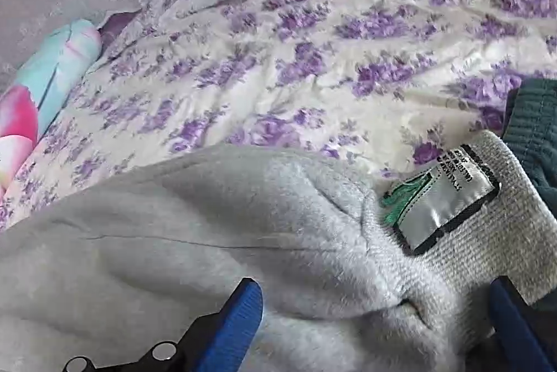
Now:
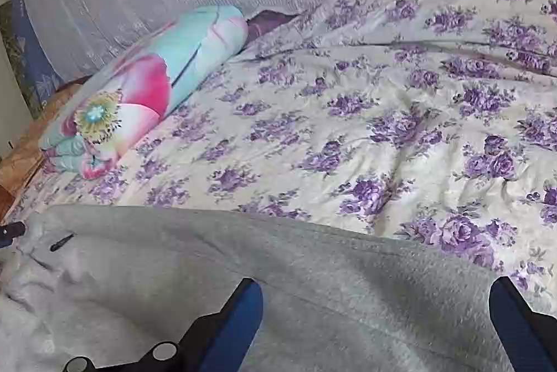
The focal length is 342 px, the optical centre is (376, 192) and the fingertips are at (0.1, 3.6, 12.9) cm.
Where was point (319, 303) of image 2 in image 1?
[145, 234]
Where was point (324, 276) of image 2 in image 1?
[143, 208]
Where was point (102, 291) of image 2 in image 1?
[4, 311]
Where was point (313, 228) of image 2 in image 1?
[137, 172]
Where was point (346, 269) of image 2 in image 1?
[161, 195]
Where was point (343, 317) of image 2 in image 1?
[164, 240]
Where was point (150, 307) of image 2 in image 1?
[39, 304]
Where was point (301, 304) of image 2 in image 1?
[133, 241]
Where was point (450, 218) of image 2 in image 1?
[257, 121]
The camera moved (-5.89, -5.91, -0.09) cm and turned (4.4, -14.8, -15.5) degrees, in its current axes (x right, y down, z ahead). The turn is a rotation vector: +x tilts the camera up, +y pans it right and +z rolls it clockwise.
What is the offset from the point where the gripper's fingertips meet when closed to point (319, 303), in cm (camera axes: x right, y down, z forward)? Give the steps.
Match in image 1: (145, 234)
Lens distortion: too large to triangulate
Depth: about 19.1 cm
Right of the camera: about -3.3 cm
Down from the camera: about 6.5 cm
From the fingertips = (right, down, depth) - fingertips = (-3.3, 6.5, 19.1) - (0.1, 3.6, 12.9) = (-3.4, 2.9, 6.2) cm
Is that point where the fingertips would close? no
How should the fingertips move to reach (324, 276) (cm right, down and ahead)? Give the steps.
Match in image 1: (143, 208)
Lens distortion: too large to triangulate
Depth: about 20.2 cm
Right of the camera: about -3.2 cm
Down from the camera: about 5.1 cm
From the fingertips = (right, down, depth) - fingertips = (-3.2, 5.1, 20.2) - (0.1, 3.6, 12.9) = (-3.3, 1.5, 7.3) cm
Is that point where the fingertips would close? no
